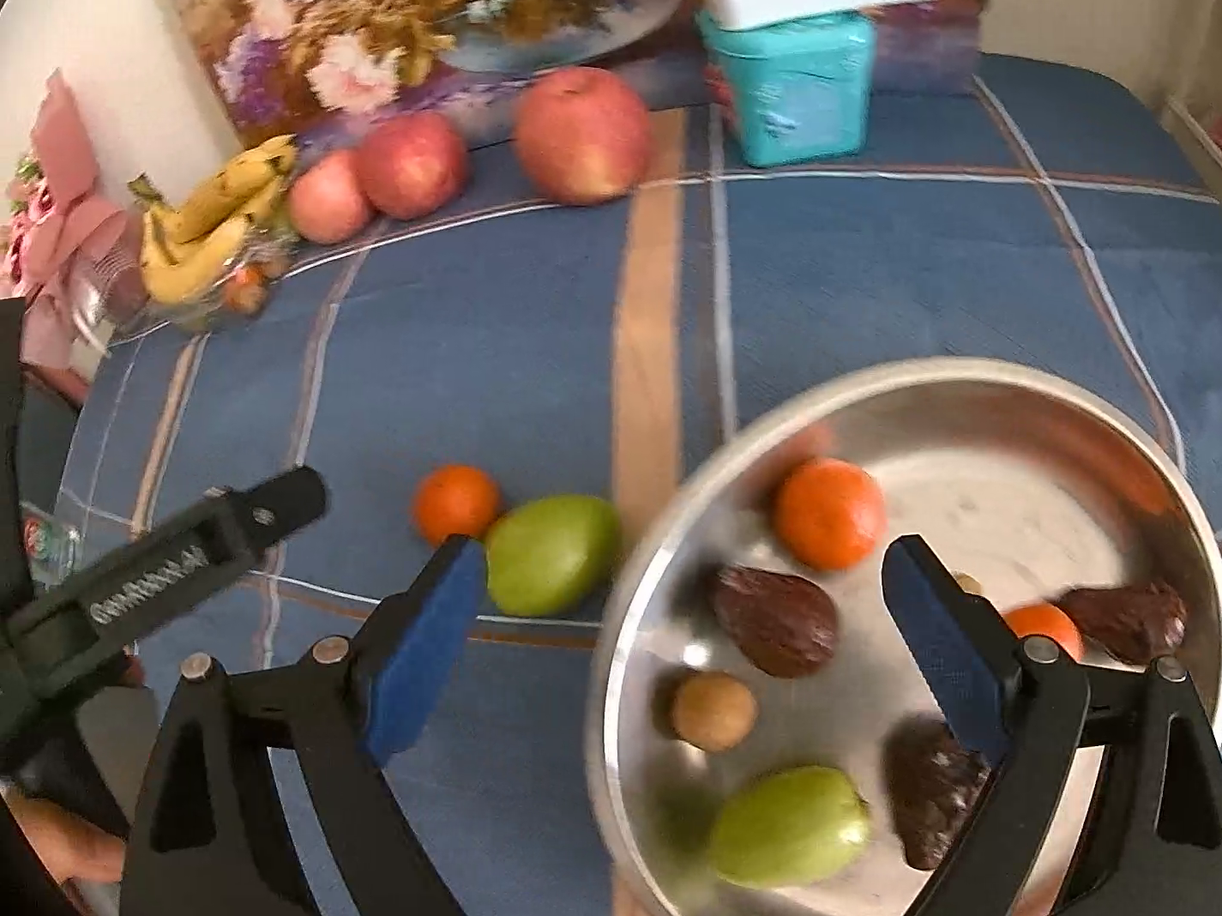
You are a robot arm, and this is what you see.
the depth move for the teal tin seen at (791, 87) to reach the orange seen at (828, 509), relative to the camera, is closer
The teal tin seen at (791, 87) is the target; the vertical direction the orange seen at (828, 509) needs to travel in the image is up.
With respect to the teal tin seen at (791, 87), the steel bowl seen at (1038, 493) is positioned to the right in the frame.
The photo shows the teal tin seen at (791, 87), relative to the green fruit seen at (552, 551), on the right.
